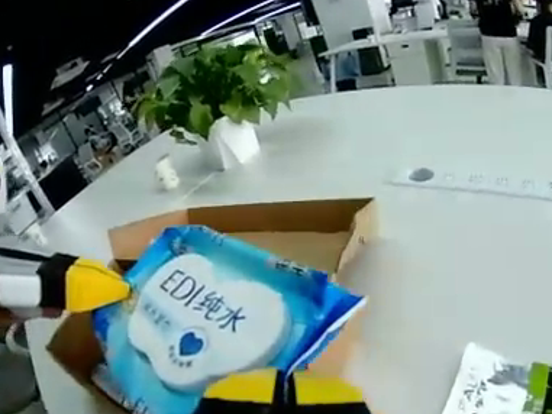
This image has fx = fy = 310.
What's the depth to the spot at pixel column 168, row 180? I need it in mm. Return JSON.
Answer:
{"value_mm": 770}
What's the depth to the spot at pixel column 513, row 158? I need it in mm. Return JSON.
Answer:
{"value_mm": 383}
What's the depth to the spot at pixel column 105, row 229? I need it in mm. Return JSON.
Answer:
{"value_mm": 738}
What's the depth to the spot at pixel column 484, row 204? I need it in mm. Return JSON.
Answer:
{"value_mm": 329}
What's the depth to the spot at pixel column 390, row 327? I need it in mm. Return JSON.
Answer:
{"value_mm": 247}
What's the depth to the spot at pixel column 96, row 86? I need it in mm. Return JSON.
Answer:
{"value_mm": 5267}
